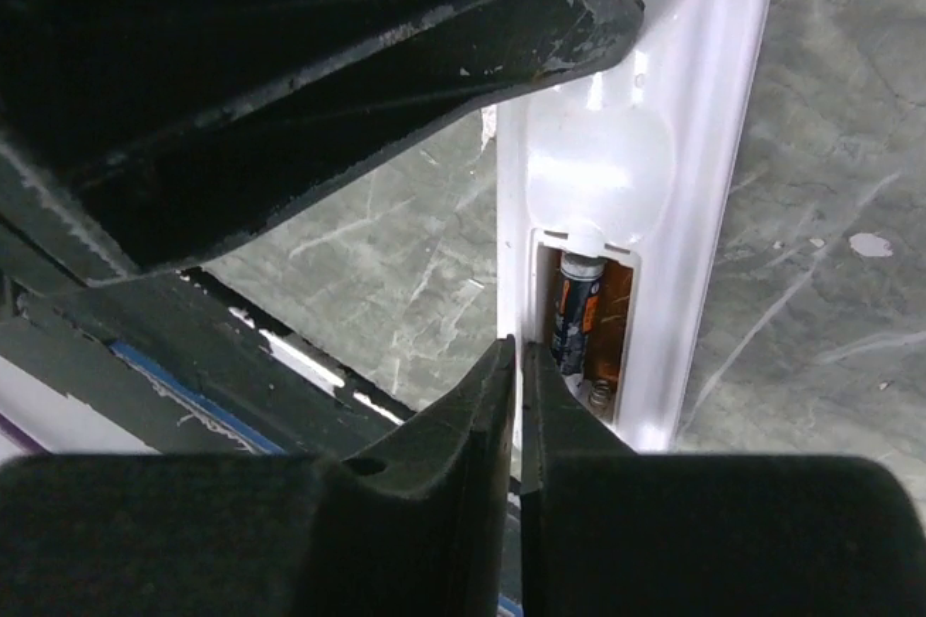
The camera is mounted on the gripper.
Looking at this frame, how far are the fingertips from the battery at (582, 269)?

2.9 centimetres

